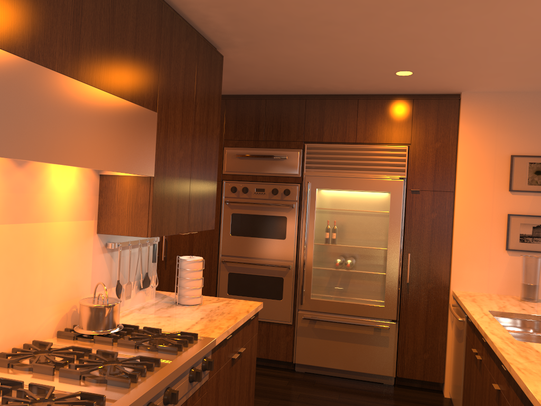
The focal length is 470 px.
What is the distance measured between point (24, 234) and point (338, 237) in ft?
9.32

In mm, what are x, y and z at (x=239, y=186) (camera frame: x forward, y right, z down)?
(4464, -295, -159)

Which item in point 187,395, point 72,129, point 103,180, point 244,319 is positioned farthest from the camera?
point 244,319

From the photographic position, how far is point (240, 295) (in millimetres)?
4460

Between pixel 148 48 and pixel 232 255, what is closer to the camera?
pixel 148 48

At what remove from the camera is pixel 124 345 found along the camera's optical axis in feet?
6.72

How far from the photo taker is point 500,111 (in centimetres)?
389

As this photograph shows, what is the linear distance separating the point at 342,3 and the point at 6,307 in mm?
2047

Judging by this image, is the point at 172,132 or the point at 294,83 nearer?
the point at 172,132

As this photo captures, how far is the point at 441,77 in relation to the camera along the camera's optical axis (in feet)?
11.7

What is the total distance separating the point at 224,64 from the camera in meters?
3.53

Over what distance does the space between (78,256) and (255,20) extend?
157 cm

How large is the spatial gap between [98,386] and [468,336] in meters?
2.59

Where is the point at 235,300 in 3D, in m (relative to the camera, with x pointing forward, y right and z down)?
(3.11, -0.23, 0.65)

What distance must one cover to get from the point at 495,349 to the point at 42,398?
207 centimetres

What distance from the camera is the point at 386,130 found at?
4151mm

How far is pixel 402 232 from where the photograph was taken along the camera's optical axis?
4091 mm

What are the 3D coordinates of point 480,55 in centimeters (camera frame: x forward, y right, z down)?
(300, 135, -95)

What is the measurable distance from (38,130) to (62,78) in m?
0.22

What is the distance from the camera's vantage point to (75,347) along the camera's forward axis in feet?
6.34

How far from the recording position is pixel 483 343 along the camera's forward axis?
2.77 metres

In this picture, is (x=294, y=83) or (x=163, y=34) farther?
(x=294, y=83)

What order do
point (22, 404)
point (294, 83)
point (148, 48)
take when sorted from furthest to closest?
1. point (294, 83)
2. point (148, 48)
3. point (22, 404)
